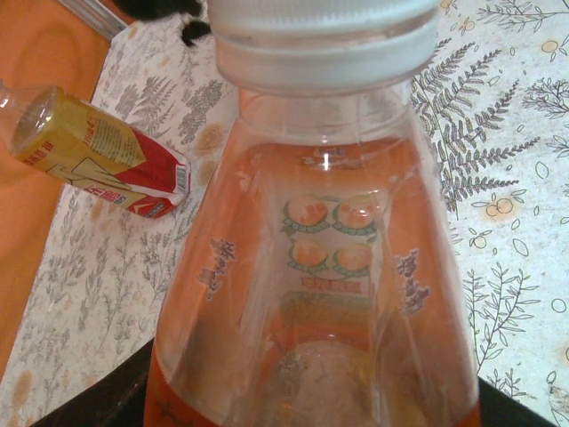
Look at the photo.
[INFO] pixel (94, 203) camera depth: 465 millimeters
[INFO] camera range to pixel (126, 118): 502 millimeters
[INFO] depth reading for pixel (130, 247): 379 millimeters
